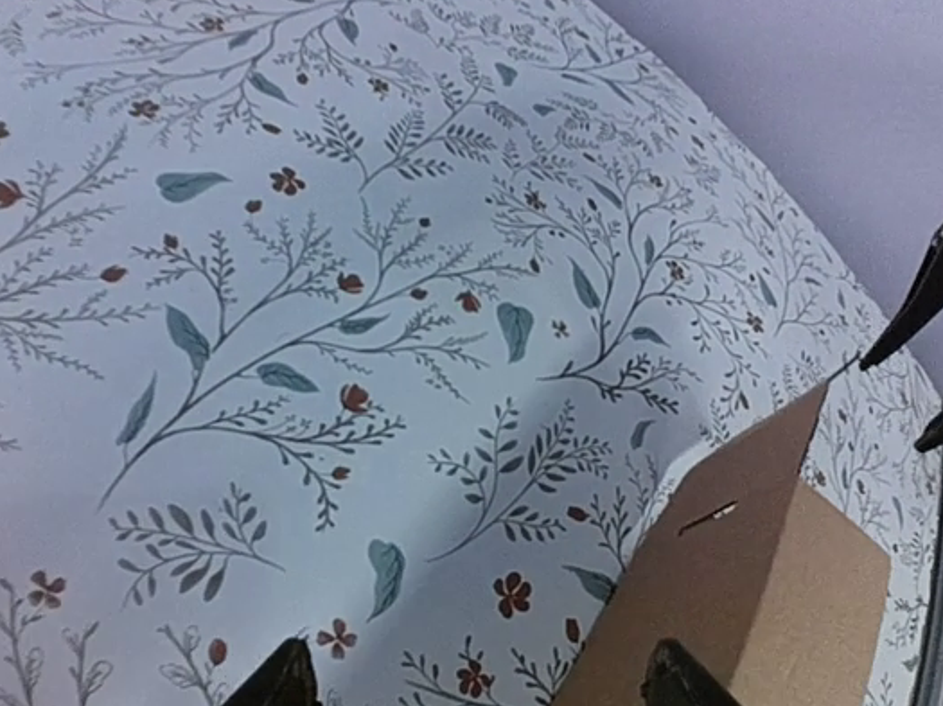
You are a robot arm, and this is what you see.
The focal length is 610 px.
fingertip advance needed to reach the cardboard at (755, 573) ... 57 millimetres
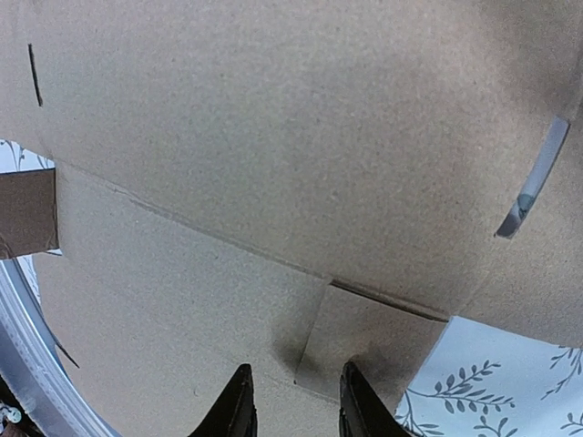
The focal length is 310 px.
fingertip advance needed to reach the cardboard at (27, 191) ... 46 millimetres
